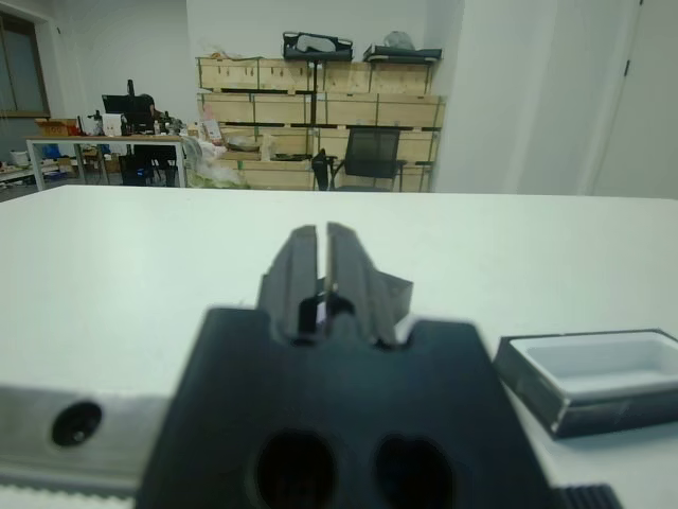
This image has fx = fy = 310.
Is point x=79, y=51 at less than 5 ft from the camera?
no
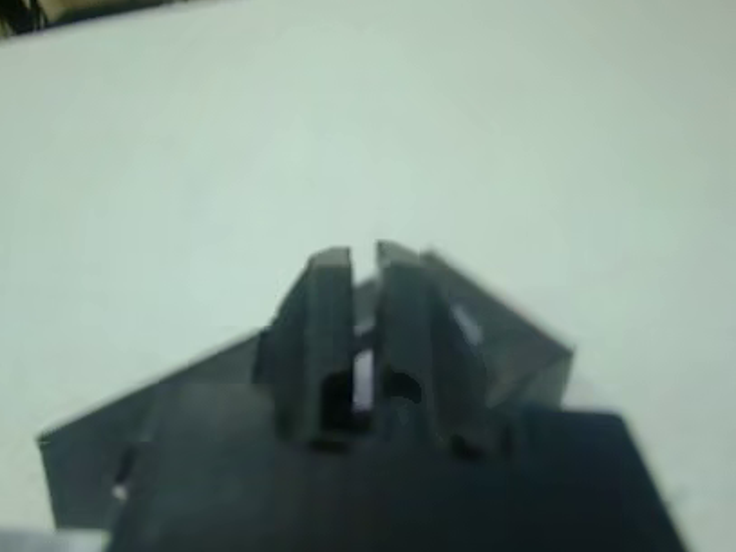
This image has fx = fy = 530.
Is point x=655, y=304 at less than 0.8 ft from the camera?
yes
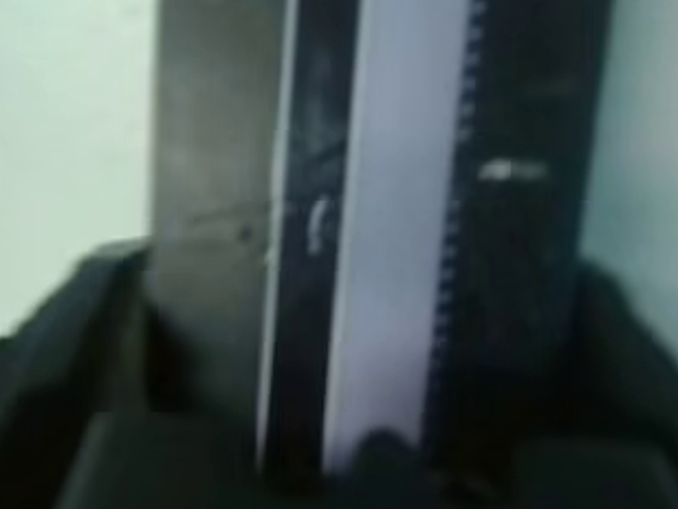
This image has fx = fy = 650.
Is point x=78, y=122 at less than 0.3 ft from the camera?
no
